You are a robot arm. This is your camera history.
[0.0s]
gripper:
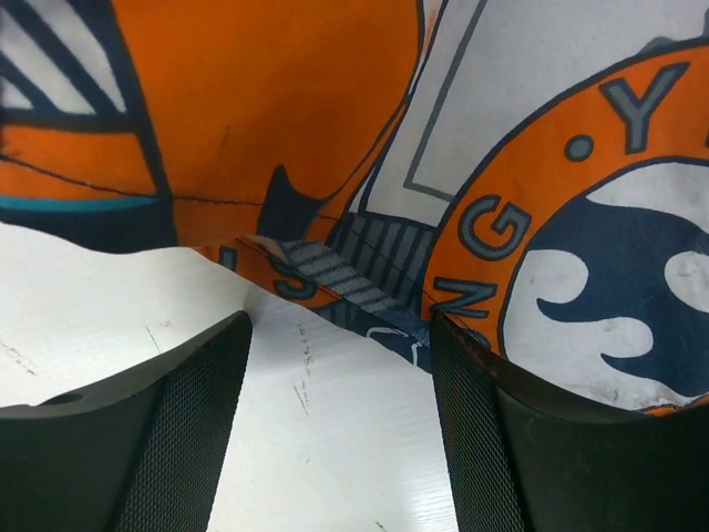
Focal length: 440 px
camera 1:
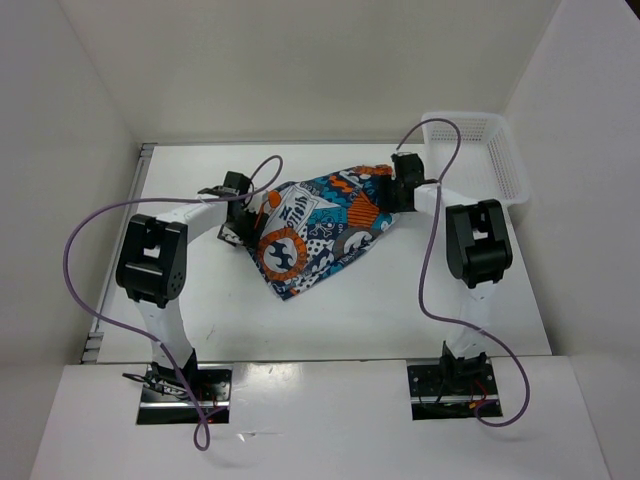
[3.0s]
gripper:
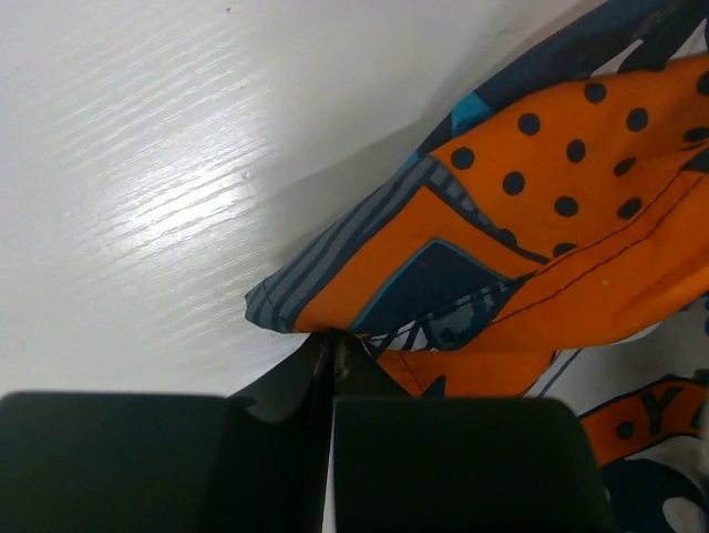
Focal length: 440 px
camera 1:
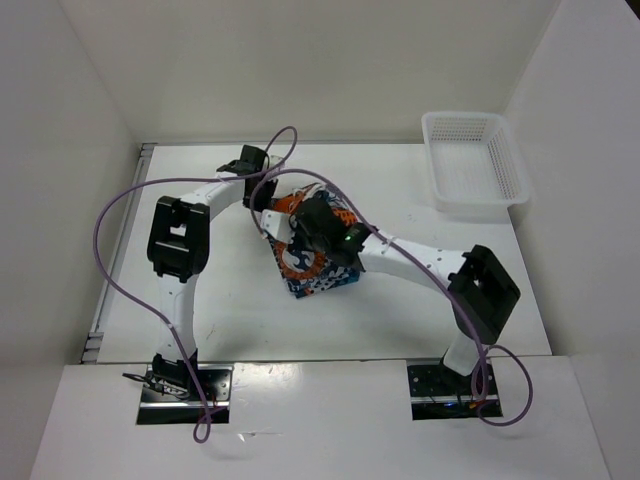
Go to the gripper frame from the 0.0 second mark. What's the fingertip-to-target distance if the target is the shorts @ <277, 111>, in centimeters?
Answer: 8.7 centimeters.
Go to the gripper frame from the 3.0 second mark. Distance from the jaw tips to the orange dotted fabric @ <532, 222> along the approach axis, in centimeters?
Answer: Close to 1.2 centimeters.
